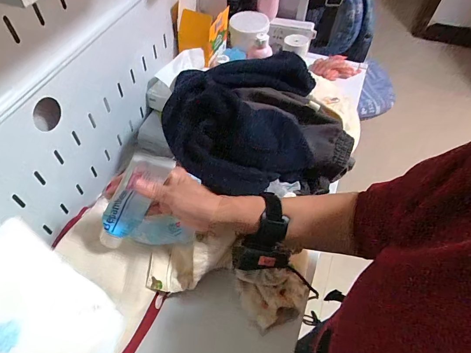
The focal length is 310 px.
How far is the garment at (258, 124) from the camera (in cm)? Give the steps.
Edge pixels: (165, 137), (355, 137)
True span ≈ 32.8 cm
Span in pixels = 355 − 165 = 190 px
Depth = focal length × true span ÷ span in pixels = 310 × 32.8 ÷ 190 = 53.5 cm
